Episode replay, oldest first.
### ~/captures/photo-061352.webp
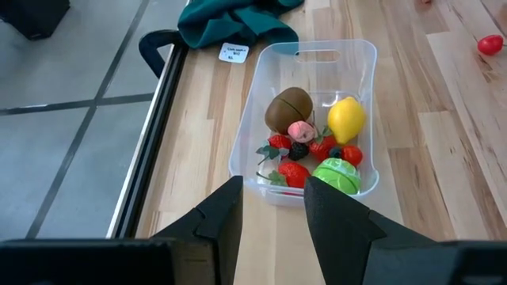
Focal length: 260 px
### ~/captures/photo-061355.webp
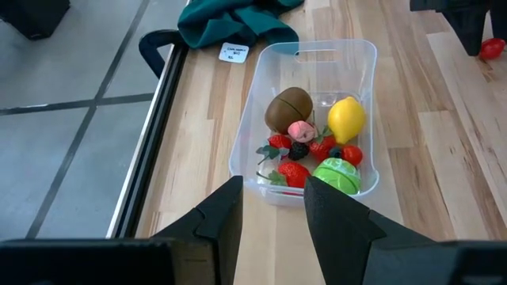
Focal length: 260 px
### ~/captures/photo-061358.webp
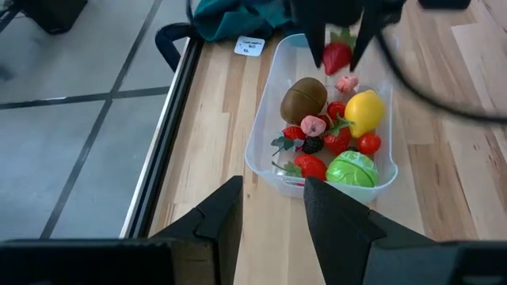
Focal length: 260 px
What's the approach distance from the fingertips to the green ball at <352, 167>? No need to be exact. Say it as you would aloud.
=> twelve centimetres
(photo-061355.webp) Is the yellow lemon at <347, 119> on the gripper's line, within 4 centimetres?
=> no
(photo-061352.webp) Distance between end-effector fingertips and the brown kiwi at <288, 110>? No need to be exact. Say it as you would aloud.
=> twenty-two centimetres
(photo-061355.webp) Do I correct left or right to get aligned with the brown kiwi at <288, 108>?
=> right
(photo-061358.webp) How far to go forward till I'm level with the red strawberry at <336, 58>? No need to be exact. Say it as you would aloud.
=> seventeen centimetres
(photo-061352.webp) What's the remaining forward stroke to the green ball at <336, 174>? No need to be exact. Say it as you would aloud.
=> thirteen centimetres
